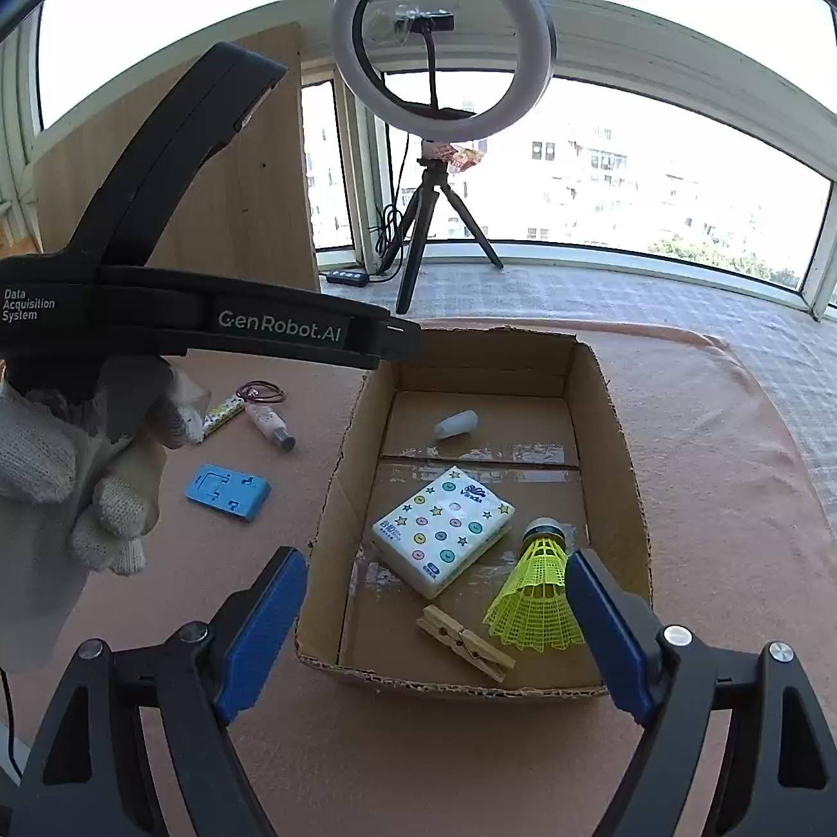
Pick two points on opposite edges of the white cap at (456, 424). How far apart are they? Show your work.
True size ≈ 3.6 cm
Opposite edges: (433, 431), (478, 418)
Apparent size = √((478 − 433)² + (431 − 418)²) = 47 px
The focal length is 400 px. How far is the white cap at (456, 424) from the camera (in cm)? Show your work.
Distance from the camera = focal length × true size / apparent size = 400 × 3.6 / 47 = 30.6 cm
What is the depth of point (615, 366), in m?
0.38
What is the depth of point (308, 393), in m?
0.37
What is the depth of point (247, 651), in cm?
7.0
